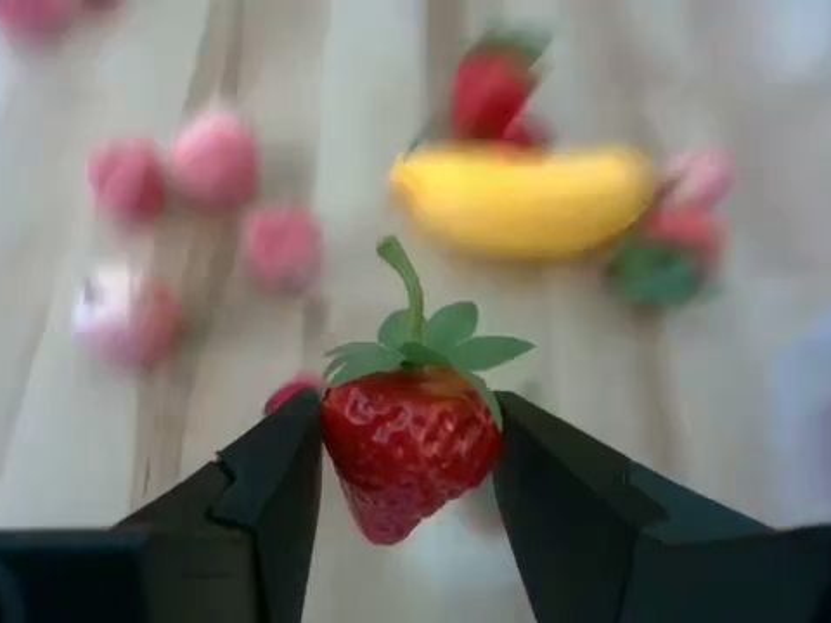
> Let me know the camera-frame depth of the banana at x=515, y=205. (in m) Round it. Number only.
0.19
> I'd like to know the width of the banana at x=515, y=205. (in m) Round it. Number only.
0.04
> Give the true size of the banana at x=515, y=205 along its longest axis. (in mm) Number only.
91
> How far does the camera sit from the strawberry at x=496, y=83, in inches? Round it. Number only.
9
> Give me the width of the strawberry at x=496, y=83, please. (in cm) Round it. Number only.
3
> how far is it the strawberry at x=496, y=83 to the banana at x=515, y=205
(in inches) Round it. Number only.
2
